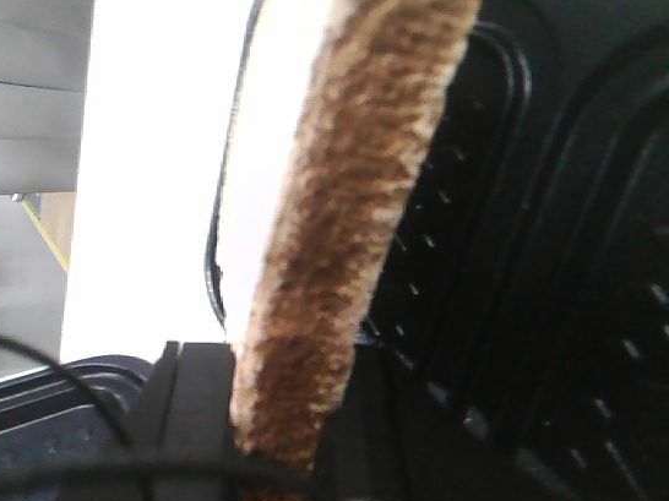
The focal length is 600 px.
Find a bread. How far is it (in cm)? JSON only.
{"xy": [392, 48], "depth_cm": 6.8}
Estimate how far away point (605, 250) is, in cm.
11.8
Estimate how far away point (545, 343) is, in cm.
12.8
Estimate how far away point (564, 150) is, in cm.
12.2
